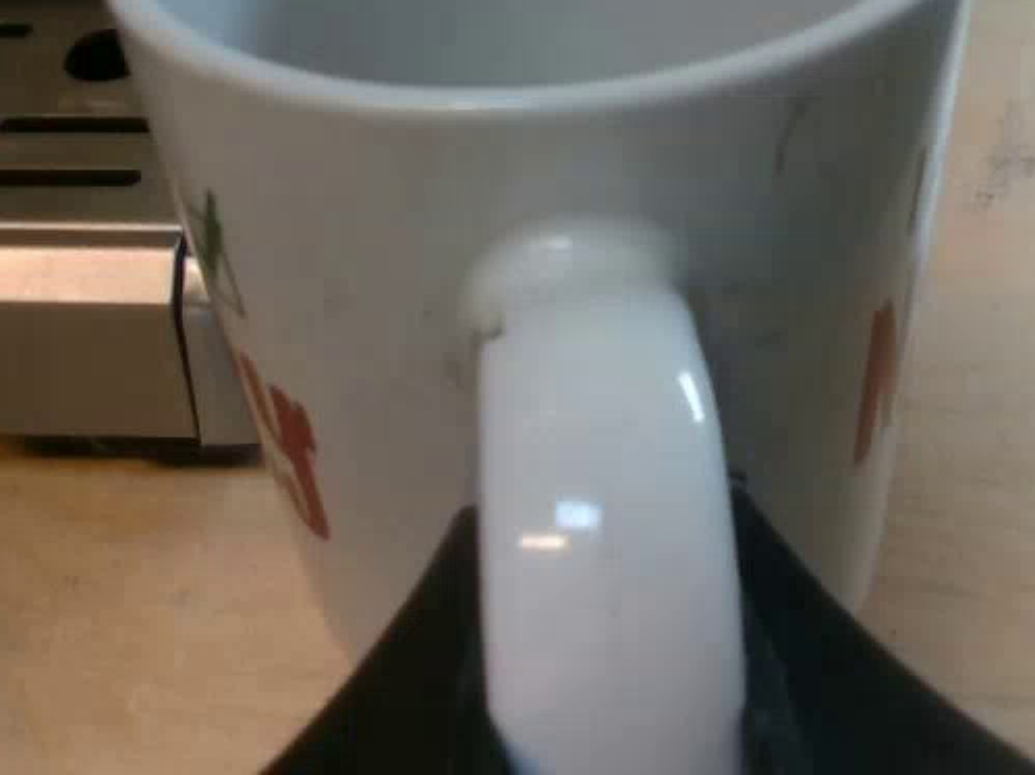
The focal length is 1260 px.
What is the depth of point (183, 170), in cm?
11.3
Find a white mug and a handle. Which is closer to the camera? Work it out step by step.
White mug: pixel (590, 276), depth ≈ 9.5 cm
Handle: pixel (612, 651), depth ≈ 7.5 cm
Compare the depths: 7.5 < 9.5
Closer: handle
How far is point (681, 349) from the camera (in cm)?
9.0
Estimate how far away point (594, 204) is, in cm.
9.7
